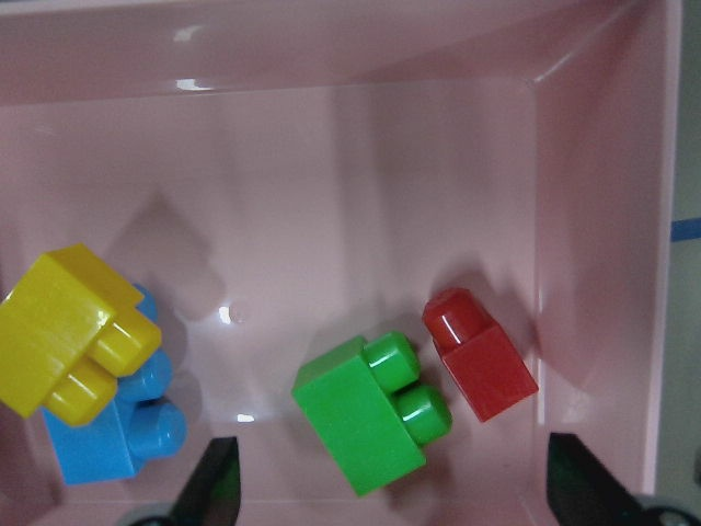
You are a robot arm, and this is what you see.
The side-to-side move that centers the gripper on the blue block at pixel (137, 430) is 0.116 m to the left.
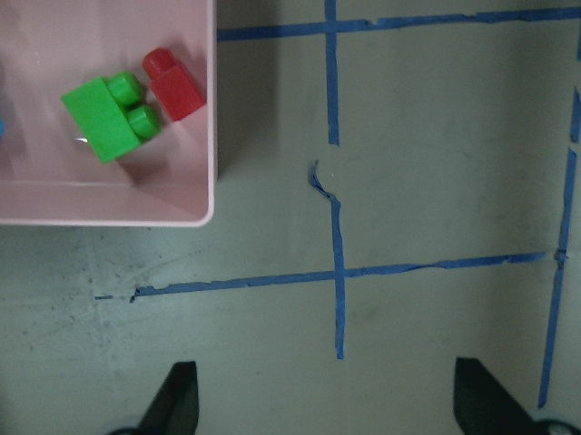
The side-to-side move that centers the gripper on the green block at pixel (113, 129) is 0.161 m to the left.
